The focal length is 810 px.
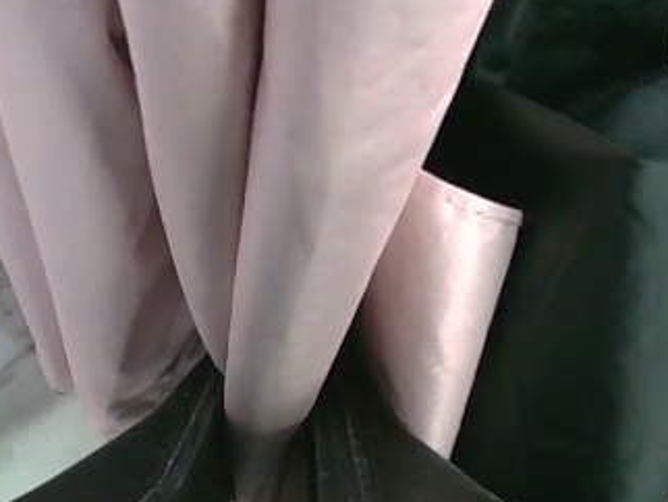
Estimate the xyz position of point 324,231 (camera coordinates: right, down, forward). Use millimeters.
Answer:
(-1, -3, 105)

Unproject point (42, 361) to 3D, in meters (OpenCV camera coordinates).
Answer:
(-0.050, 0.019, 0.136)

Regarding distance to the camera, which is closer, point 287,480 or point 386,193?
point 386,193

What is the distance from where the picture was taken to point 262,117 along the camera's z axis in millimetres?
99

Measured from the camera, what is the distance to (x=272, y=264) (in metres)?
0.11

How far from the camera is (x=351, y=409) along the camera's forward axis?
10.9 cm

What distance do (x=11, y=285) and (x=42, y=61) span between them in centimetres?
4.1

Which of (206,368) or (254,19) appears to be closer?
(254,19)

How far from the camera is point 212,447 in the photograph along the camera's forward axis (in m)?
0.10

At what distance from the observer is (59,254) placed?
0.401 feet

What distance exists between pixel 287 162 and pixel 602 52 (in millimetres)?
126

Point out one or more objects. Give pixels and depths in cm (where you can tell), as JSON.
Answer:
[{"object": "black underside", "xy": [602, 283]}, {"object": "umbrella", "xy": [272, 73], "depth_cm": 9.5}]

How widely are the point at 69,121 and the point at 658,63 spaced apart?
0.514 ft

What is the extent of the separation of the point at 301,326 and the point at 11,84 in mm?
52

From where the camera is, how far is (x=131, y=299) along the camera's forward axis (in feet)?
0.43

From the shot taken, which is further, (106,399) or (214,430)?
(106,399)

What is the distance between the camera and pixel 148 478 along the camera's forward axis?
0.09m

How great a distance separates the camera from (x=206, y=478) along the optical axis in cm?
9.6
